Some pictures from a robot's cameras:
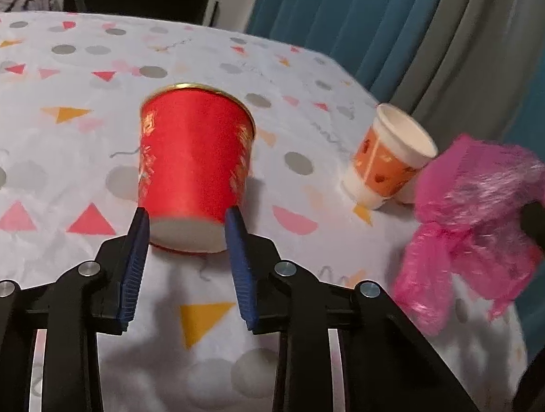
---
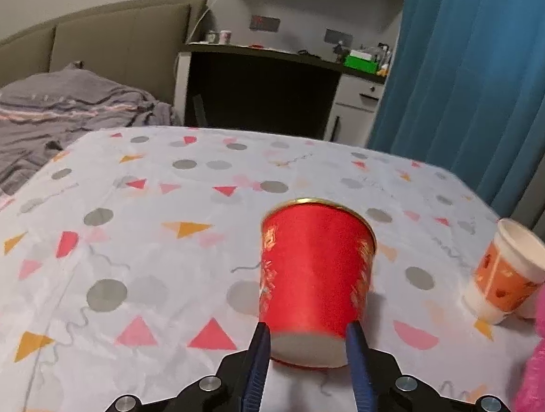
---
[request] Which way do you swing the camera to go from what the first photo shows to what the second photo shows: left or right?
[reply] left
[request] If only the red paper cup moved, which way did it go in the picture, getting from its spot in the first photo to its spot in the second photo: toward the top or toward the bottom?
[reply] toward the bottom
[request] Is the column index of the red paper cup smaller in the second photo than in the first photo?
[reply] no
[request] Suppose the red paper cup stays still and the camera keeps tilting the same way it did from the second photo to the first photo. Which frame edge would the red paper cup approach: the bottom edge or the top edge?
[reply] the top edge
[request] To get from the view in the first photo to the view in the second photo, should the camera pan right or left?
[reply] left
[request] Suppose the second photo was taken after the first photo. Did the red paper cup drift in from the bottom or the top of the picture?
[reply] the top
